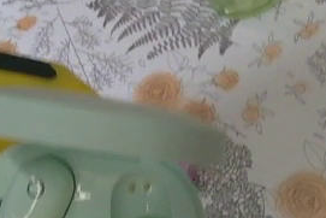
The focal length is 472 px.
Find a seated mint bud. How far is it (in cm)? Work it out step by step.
Position in the image: (30, 201)
Edges: (10, 187), (64, 216)
Apparent size = √((64 − 10)² + (216 − 187)²) = 61 px
Physical size ≈ 1.5 cm
Distance from the camera = focal length × physical size / apparent size = 472 × 1.5 / 61 = 11.6 cm
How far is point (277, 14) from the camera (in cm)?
39.8
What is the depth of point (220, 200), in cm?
32.9
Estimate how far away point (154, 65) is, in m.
0.40
